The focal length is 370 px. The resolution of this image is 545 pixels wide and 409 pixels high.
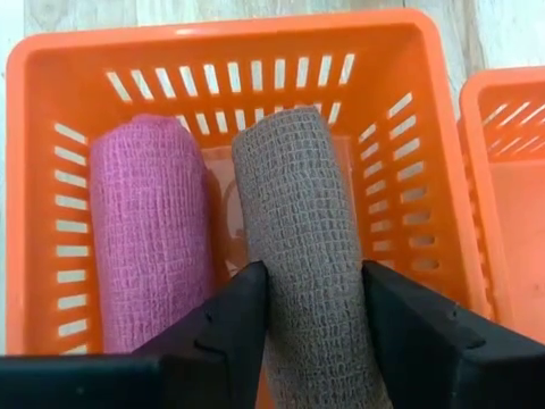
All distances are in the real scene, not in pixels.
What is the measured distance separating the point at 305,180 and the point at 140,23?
11.4cm

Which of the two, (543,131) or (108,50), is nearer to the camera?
(108,50)

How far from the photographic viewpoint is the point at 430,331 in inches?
2.59

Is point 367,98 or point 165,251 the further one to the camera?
point 367,98

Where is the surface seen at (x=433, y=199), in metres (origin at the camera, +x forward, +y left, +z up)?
(0.103, -0.045, 0.001)

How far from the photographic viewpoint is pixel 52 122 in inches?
3.95

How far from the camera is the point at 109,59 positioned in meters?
0.10

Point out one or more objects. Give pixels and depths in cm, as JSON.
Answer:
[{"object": "brown bar", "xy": [299, 205], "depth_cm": 9.6}, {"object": "small orange basket", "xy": [220, 33], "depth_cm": 9.7}]

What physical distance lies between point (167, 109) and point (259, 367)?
0.273 feet

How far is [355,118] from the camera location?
0.13 meters

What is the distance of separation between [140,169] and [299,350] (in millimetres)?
64

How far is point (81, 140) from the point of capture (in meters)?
0.11

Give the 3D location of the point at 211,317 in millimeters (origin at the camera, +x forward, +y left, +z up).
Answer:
(70, 11, -21)

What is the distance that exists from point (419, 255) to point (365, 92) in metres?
0.06

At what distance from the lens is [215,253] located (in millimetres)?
142

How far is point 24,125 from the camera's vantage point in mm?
91

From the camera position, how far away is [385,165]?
0.416 feet

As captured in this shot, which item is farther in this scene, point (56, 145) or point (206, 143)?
point (206, 143)
